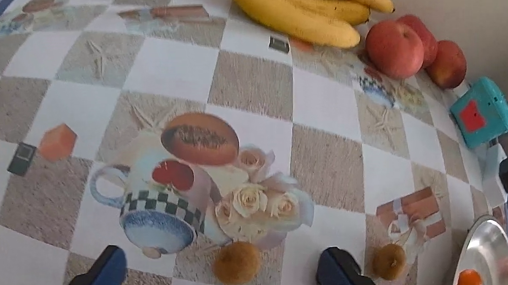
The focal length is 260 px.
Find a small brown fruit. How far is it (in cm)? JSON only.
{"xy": [236, 262], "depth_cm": 13.1}
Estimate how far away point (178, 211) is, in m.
0.154
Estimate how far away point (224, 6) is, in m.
0.241
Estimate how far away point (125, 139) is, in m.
0.166
